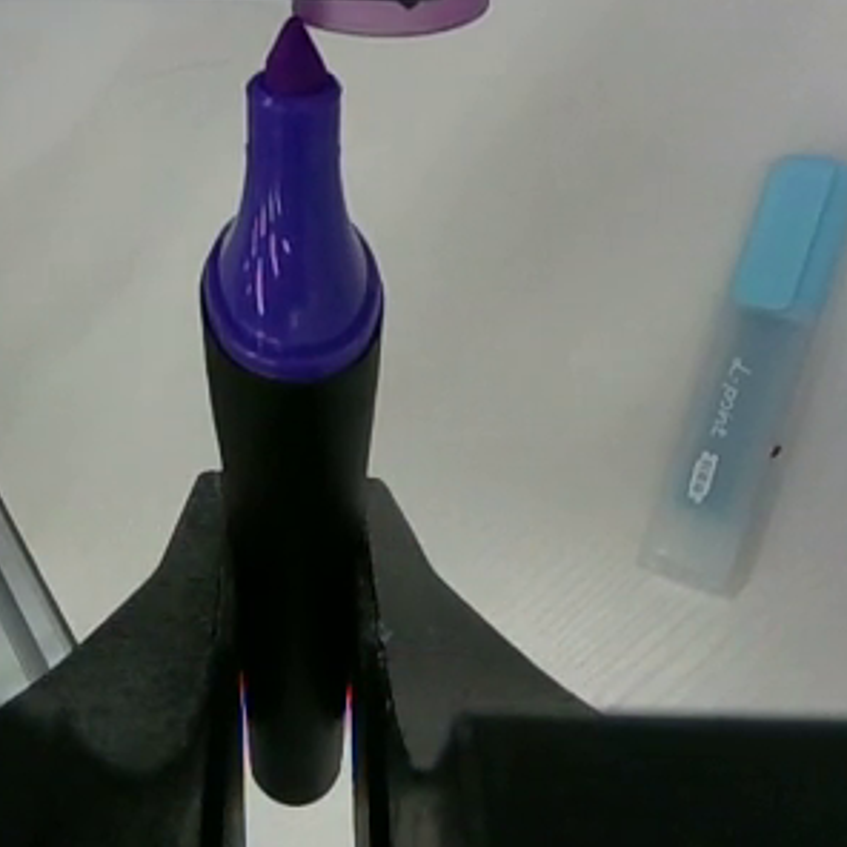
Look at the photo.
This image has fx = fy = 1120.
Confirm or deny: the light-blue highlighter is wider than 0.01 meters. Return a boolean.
True

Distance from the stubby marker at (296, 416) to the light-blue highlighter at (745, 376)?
0.214 meters

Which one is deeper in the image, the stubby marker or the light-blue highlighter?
The light-blue highlighter

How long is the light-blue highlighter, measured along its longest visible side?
0.116 meters

